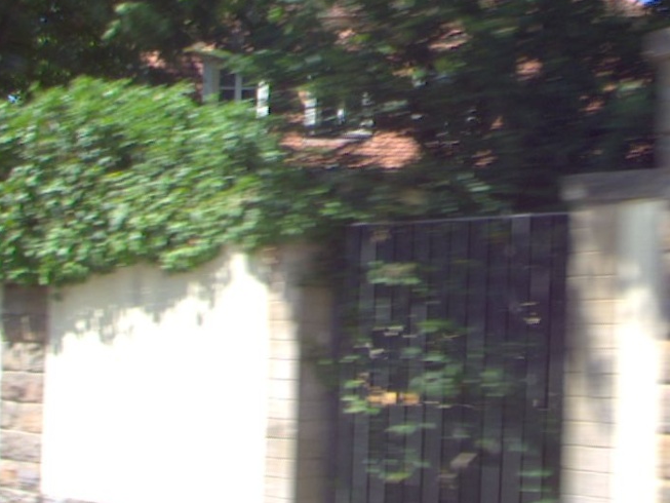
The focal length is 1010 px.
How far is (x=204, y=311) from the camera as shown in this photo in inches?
255

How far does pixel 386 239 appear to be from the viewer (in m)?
6.03

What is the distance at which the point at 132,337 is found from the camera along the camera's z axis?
6.94 meters

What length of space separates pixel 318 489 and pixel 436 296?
1.33 m

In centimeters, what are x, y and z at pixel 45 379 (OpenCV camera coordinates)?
(-209, 90, 751)

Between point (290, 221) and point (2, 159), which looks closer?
point (290, 221)

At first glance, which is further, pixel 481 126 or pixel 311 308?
pixel 481 126

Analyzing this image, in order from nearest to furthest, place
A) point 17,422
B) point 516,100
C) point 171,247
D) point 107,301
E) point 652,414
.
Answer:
point 652,414
point 516,100
point 171,247
point 107,301
point 17,422

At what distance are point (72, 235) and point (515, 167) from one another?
3.12m

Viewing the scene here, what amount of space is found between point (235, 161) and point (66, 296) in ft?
6.13

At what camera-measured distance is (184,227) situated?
6.50 meters

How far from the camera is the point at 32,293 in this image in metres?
7.64

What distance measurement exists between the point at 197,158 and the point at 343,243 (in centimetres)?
123

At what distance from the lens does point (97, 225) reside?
6.93 metres

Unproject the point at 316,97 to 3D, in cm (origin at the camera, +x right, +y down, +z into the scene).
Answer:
(-9, -84, 587)

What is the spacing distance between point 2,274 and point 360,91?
10.6ft

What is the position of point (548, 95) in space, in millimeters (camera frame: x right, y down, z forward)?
(1215, -846, 5707)

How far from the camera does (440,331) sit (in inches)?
218

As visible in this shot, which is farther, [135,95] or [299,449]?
[135,95]

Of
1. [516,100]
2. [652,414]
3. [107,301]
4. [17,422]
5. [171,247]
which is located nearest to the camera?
[652,414]

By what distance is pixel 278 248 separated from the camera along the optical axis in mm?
6058

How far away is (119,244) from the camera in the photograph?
678 centimetres

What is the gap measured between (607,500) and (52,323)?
4.52 metres
